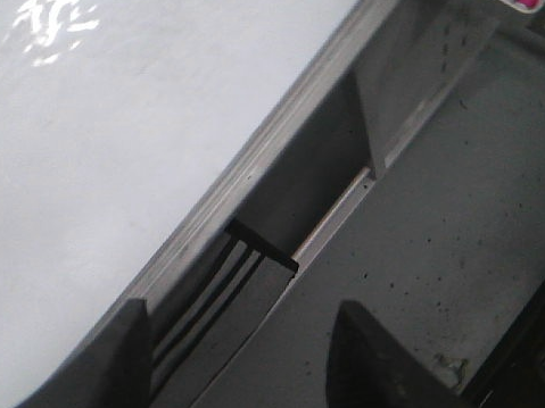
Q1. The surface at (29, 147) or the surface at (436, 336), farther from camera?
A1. The surface at (436, 336).

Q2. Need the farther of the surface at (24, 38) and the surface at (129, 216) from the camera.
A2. The surface at (129, 216).

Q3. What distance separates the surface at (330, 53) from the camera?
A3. Around 28.7 centimeters.

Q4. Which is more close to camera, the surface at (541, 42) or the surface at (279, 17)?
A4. The surface at (279, 17).

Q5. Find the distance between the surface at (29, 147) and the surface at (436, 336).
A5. Around 91.4 centimeters.

